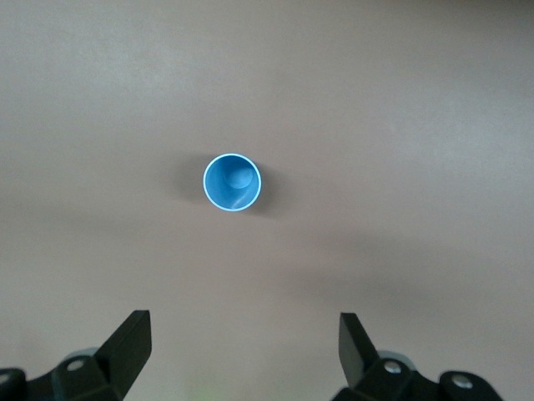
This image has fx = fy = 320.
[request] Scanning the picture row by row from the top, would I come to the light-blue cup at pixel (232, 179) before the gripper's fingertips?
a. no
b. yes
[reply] b
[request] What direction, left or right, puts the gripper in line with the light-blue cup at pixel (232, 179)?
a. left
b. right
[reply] a
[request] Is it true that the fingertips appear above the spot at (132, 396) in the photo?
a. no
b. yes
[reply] b
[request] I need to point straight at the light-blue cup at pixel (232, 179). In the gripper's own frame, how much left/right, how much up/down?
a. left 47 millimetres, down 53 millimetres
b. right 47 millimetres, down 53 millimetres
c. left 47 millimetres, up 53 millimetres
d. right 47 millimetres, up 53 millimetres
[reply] c
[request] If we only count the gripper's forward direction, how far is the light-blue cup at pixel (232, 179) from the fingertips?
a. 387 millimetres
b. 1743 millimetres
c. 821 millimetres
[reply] a
